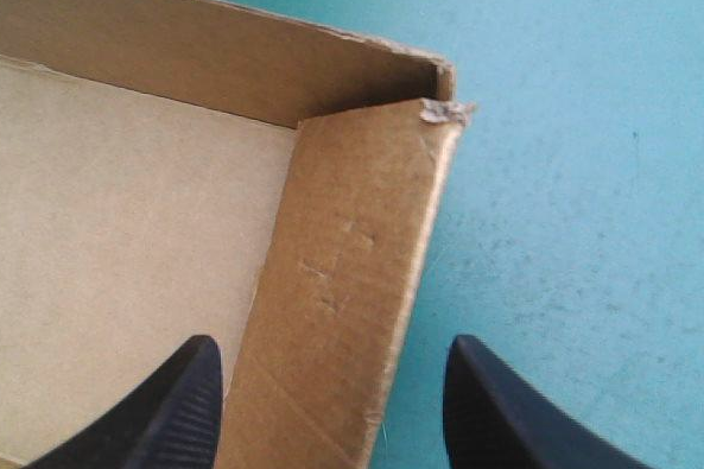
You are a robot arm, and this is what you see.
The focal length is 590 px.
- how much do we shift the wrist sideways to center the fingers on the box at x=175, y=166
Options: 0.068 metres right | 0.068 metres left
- 0.068 metres left
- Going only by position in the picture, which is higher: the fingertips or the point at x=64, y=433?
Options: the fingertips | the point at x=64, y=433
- the fingertips
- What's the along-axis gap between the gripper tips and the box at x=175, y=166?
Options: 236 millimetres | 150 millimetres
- 150 millimetres
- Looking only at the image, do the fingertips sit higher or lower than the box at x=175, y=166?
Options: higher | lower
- lower
